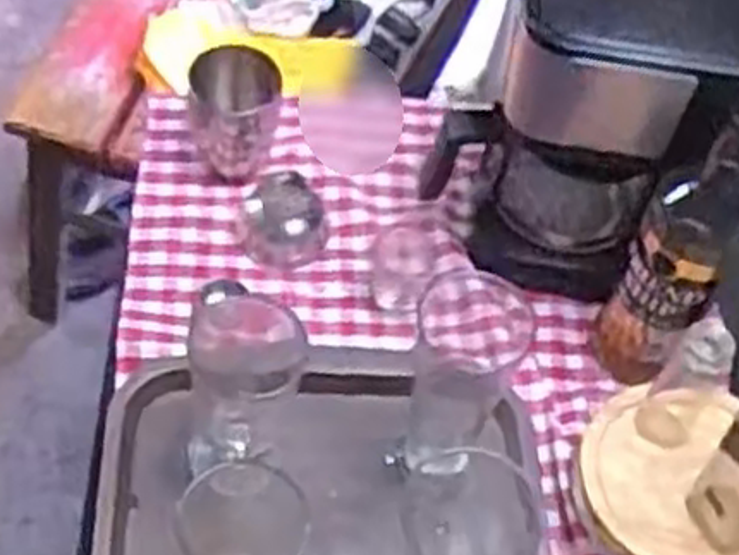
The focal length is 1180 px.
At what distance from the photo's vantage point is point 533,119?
840 millimetres

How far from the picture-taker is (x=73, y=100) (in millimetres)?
1361

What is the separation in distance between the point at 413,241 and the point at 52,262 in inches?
34.71

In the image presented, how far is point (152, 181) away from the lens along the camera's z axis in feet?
3.263

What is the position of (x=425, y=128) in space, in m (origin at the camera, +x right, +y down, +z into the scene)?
(0.046, -0.124, 0.995)

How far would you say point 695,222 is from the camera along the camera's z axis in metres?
0.776

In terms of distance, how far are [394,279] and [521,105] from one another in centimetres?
17.2

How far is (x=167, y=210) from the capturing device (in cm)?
95.2

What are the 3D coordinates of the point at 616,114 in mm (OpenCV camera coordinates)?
(165, -109, 801)

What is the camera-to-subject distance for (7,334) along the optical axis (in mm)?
1654

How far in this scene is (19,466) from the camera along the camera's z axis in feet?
4.948

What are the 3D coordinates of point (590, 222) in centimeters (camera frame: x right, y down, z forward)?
(16.6, -4.1, 89.6)

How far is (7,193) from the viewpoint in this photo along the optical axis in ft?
5.659

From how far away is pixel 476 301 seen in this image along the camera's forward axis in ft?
2.945
